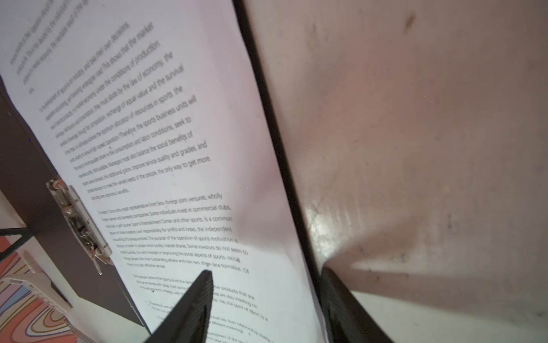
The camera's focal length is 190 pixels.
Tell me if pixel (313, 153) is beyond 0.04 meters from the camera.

yes

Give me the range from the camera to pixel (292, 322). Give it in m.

It's roughly 0.119 meters from the lens.

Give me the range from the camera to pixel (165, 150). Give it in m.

Close to 0.108 meters.

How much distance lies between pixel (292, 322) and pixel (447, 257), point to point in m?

approx 0.091 meters

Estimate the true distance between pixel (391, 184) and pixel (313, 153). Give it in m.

~0.029 meters

